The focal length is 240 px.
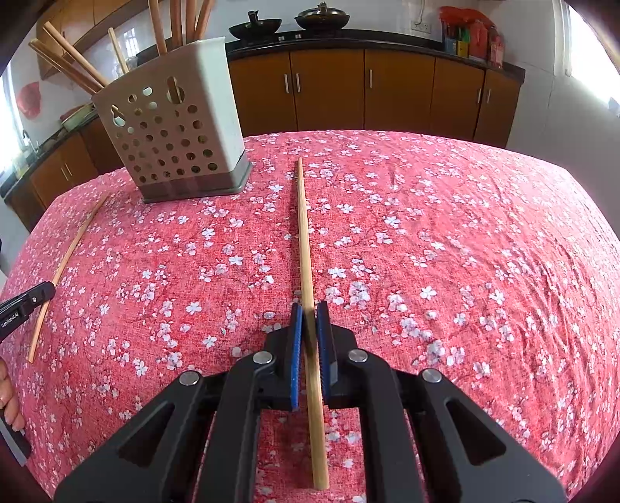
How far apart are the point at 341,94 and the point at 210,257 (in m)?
1.231

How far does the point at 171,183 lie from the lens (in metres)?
0.201

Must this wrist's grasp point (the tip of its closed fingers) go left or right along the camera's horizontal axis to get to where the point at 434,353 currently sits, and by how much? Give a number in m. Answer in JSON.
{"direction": "right", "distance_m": 0.065}

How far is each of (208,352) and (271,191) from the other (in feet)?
0.468

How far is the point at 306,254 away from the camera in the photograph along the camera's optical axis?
0.149 metres

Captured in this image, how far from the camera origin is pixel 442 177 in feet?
0.694

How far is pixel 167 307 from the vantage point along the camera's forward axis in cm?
13.5

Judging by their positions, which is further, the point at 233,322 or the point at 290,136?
the point at 290,136

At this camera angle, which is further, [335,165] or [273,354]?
[335,165]

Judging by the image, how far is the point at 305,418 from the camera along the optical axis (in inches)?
3.65

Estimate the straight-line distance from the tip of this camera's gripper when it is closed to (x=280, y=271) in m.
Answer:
0.036

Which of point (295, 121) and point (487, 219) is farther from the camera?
point (295, 121)

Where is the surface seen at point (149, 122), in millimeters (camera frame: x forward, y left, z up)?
(146, 135, 109)

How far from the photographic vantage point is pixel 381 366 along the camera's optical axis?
0.223 ft

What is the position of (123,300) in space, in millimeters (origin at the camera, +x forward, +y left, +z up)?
(139, 142, -37)

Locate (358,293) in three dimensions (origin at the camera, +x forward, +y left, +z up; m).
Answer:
(0.135, -0.028, -0.024)

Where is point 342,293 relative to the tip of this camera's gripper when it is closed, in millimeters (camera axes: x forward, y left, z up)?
(6, -18, 12)

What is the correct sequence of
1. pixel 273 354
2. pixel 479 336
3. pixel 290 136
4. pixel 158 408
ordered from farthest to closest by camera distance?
pixel 290 136, pixel 479 336, pixel 273 354, pixel 158 408

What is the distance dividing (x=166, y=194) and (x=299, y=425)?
9.19 inches

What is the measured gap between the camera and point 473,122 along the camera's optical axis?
1.090 meters

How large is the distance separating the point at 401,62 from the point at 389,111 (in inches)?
12.15

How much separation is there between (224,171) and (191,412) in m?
0.189

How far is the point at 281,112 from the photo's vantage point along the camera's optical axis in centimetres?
111.1

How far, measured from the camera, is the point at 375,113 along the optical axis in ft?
3.708

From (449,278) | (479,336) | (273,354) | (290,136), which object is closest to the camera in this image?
(273,354)

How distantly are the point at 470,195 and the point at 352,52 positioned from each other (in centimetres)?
114.0

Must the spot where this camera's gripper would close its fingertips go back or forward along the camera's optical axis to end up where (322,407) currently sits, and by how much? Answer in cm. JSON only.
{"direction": "back", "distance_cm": 3.4}
